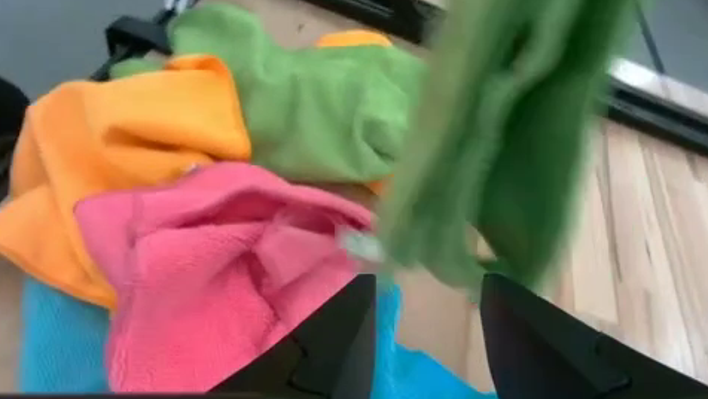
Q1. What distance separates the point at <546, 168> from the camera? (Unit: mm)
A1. 141 millimeters.

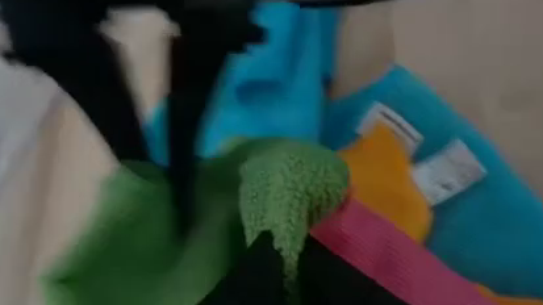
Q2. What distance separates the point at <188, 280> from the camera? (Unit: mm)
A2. 143 millimeters.

